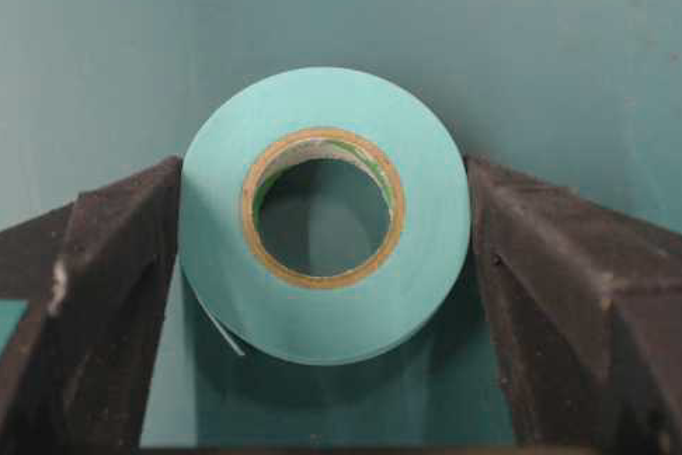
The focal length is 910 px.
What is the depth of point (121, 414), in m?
0.120
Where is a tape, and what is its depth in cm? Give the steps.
Position in the image: (296, 117)
Endpoints: (324, 68), (324, 364)
Apparent size = 364 - 68 = 296 px
True size ≈ 5.0 cm
Distance from the camera = focal length * true size / apparent size = 910 * 5.0 / 296 = 15.4 cm
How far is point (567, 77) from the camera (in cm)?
17.8
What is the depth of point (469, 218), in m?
0.148
